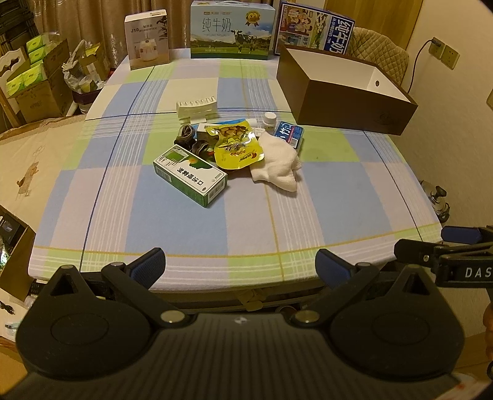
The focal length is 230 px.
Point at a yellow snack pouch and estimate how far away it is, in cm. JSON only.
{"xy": [237, 149], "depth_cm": 38.1}
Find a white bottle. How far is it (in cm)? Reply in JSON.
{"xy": [269, 120], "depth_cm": 43.3}
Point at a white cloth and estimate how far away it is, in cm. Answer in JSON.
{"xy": [281, 160], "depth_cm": 35.3}
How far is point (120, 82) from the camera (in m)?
0.571
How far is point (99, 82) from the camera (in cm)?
96.0
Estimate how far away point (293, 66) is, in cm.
48.0
